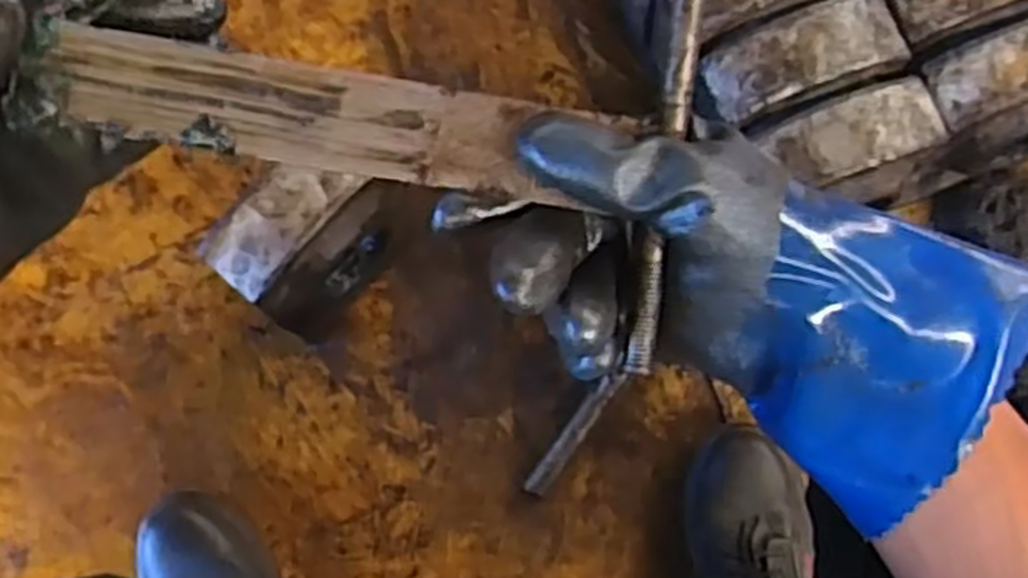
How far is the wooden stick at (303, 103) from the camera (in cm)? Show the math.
Edges: (36, 69), (515, 155)
True size ~ 17.5 cm
Size in the image = sqrt((515 - 36)**2 + (155 - 69)**2) = 487 px
Focal length ~ 950 px
Depth = focal length * true size / size in the image = 950 * 17.5 / 487 = 34.1 cm
